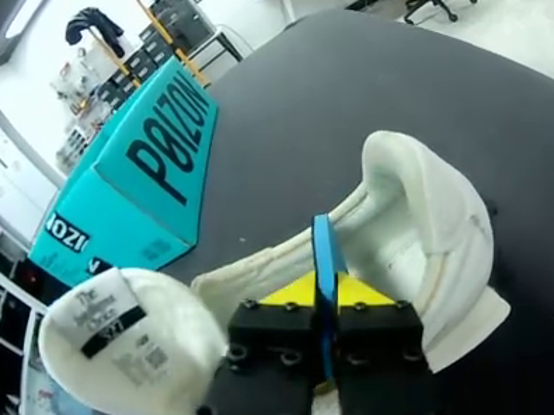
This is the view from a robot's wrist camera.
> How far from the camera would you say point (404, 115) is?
267 mm
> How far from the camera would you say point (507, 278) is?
135 mm
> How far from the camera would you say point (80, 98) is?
2649 mm
